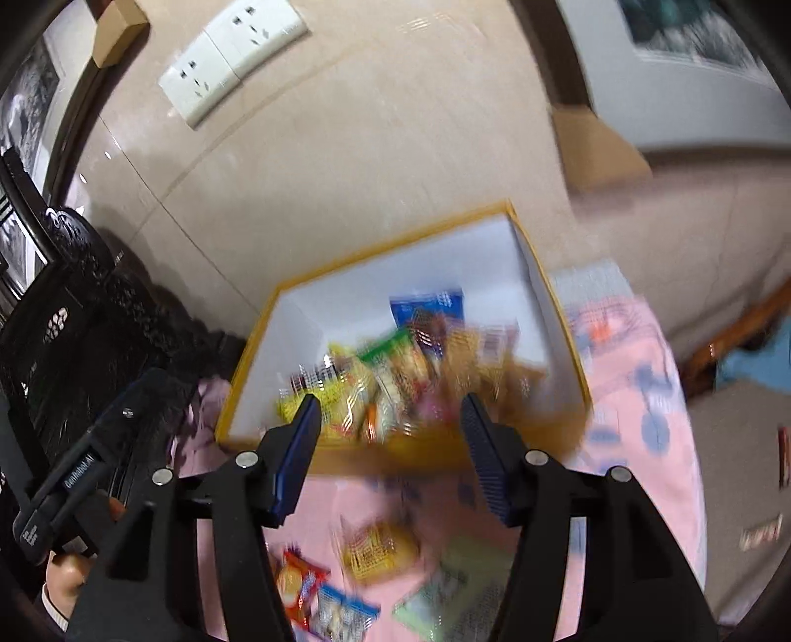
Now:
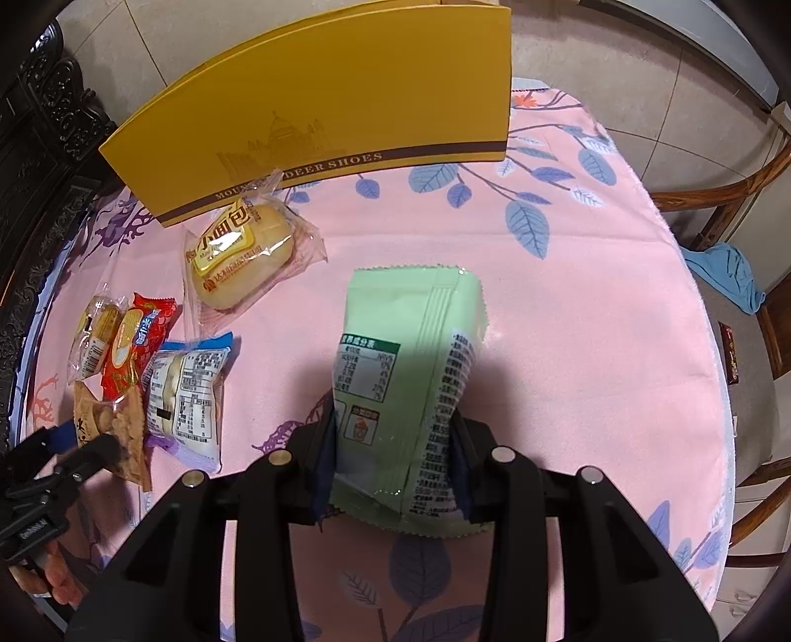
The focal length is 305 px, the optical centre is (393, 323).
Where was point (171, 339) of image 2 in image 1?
[330, 586]
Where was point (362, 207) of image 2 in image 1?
[463, 515]
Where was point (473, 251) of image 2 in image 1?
hidden
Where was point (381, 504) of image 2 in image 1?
out of view
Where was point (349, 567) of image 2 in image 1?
out of view
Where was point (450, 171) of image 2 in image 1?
hidden
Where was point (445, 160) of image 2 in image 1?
hidden
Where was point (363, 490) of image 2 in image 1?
out of view
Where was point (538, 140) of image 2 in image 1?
[608, 415]
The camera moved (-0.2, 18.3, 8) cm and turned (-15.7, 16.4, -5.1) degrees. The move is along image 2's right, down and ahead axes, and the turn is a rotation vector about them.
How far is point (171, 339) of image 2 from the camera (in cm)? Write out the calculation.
Match in image 1: (330, 586)
Lens distortion: too large to triangulate
Estimated depth ≈ 16.9 cm
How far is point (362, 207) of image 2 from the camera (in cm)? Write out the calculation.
Match in image 1: (463, 515)
Lens distortion: too large to triangulate
Estimated depth ≈ 18.9 cm
